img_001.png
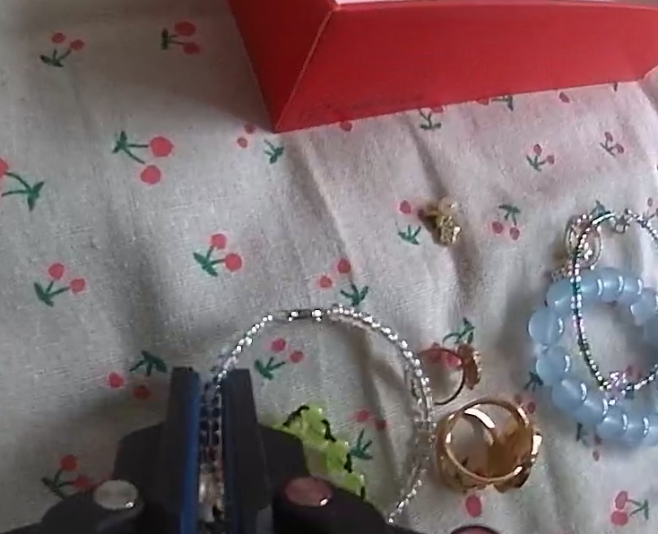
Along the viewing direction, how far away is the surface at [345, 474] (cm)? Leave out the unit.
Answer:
13.1
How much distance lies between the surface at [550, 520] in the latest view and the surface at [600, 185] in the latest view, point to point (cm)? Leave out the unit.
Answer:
11.3
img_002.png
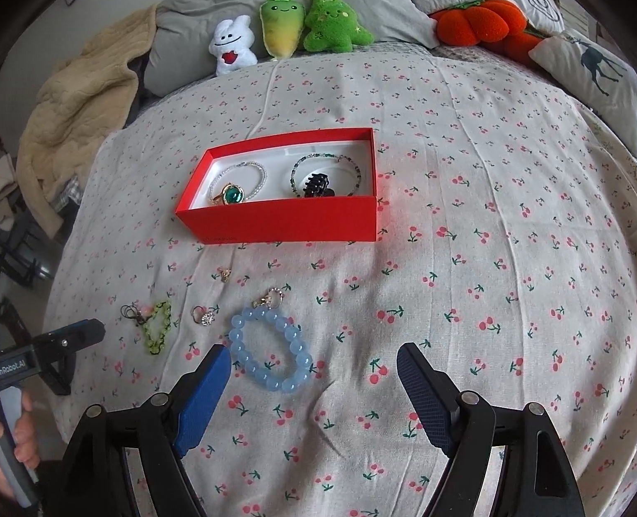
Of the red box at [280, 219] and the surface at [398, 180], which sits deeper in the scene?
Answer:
surface at [398, 180]
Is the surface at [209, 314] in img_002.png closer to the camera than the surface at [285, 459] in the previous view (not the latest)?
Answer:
nope
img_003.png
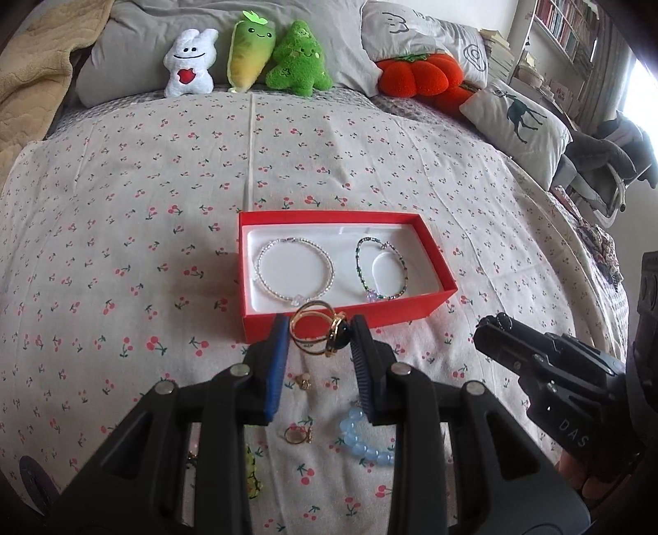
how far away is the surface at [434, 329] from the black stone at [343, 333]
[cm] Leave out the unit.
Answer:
16.6
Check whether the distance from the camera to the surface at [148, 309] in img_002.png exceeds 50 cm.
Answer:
nope
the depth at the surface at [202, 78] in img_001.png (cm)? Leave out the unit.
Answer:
14.4
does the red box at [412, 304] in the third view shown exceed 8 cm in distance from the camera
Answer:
yep
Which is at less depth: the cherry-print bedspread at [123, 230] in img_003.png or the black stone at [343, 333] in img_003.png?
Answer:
black stone
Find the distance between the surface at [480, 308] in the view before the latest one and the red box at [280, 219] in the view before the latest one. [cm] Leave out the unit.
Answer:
17.3
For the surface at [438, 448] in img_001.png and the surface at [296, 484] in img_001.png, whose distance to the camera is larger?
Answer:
surface at [438, 448] in img_001.png
